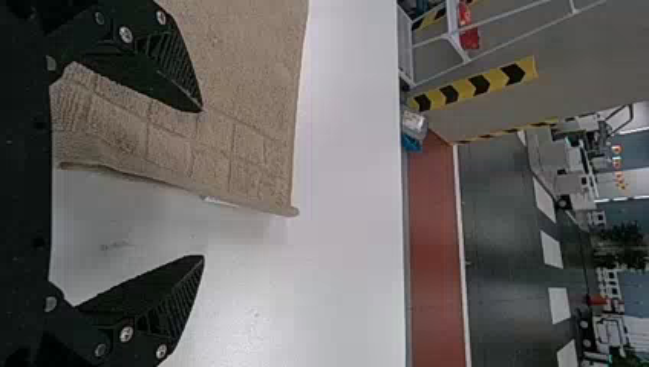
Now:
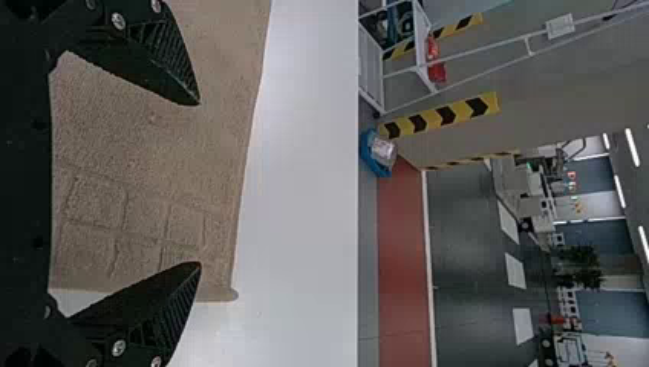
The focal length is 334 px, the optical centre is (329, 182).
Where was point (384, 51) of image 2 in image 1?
[413, 21]
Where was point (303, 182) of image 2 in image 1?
[348, 123]
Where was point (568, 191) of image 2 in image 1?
[612, 167]
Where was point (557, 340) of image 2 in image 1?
[597, 321]
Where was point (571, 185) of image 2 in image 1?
[616, 160]
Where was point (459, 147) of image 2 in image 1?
[494, 119]
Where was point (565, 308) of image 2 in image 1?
[605, 289]
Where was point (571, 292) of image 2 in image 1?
[613, 273]
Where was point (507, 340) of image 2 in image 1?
[542, 319]
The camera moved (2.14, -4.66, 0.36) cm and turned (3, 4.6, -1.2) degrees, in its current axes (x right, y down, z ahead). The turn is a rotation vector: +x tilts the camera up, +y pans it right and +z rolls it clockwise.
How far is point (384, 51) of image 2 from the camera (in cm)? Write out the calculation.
Same point in image 1: (413, 21)
Lens distortion: small
With the camera's turn undone = (413, 21) rotated by (-3, -4.6, 1.2) degrees = (386, 46)
Disparity in y = 46 - 51 = -5 px, too small to triangulate
Depth by eye ≈ 254.5 cm
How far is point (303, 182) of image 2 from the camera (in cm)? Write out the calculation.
Same point in image 1: (348, 123)
Lens distortion: small
With the camera's turn undone = (348, 123) rotated by (-3, -4.6, 1.2) degrees = (322, 141)
Disparity in y = 141 - 182 = -41 px
Pixels from centre = 141 - 182 = -41 px
Depth = (focal length * move down - pixels from centre * move ahead) / disparity = (334 * (-4.66) - (-41) * 0.36) / (-41) = (-1556.44 - (-14.76)) / (-41) = -1541.68 / (-41) = 37.6 cm
